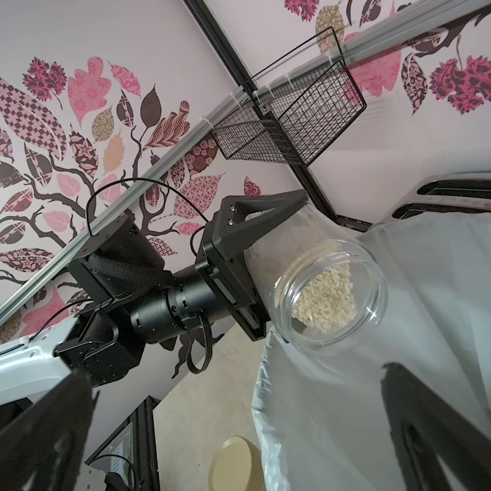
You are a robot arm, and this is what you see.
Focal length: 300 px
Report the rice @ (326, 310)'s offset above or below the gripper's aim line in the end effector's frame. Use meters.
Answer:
0.054 meters down
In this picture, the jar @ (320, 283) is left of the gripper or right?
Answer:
right
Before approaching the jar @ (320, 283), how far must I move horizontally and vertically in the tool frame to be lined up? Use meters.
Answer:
0.054 meters to the right; 0.038 meters down
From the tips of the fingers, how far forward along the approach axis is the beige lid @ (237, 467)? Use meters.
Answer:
roughly 0.163 meters
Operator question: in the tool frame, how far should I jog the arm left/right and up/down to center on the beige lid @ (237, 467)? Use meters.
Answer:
0.002 meters to the left; 0.392 meters down
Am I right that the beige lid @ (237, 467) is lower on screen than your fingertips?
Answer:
yes
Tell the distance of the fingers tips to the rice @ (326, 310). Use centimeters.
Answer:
roughly 12.0 centimeters
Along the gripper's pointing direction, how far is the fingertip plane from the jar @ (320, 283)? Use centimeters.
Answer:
roughly 9.6 centimeters
